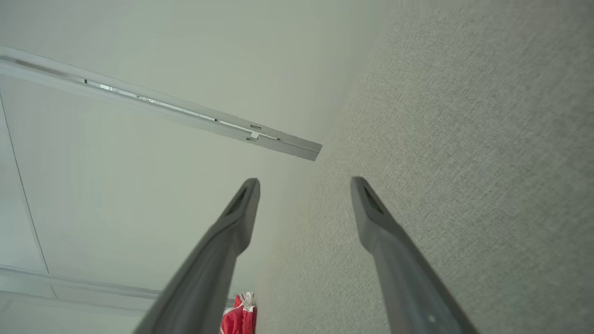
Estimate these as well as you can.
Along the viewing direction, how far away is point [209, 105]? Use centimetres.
Looks like 72.7 centimetres.

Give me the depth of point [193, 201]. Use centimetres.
91.1 centimetres.

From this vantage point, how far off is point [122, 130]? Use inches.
The camera is 29.3 inches from point [122, 130].

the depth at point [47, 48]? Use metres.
Approximately 0.613 metres.

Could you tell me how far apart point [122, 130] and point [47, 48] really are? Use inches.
My estimate is 11.5 inches.

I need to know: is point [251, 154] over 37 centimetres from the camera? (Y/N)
Y

